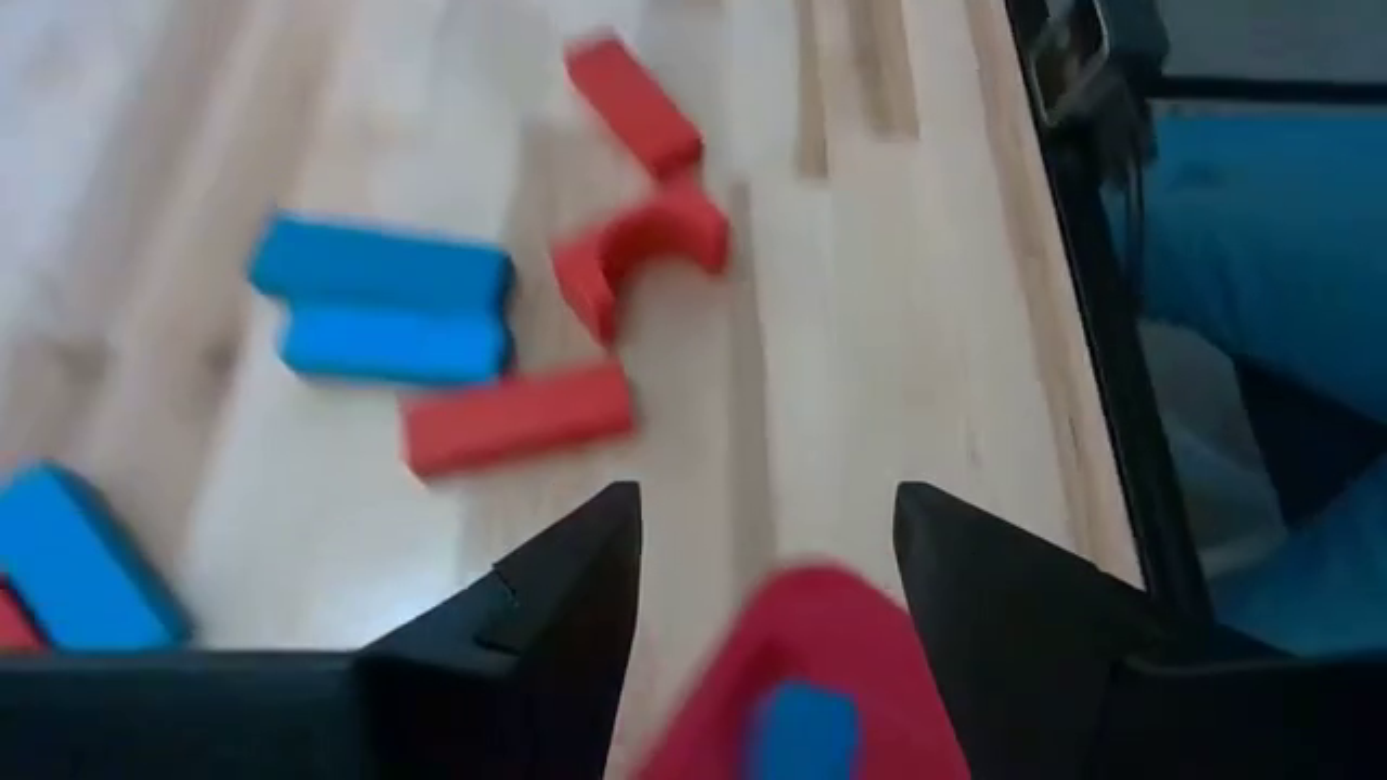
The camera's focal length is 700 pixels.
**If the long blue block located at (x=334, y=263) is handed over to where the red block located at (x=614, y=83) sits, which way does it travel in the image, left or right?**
Right

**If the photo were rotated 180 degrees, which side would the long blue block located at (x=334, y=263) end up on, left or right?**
Right

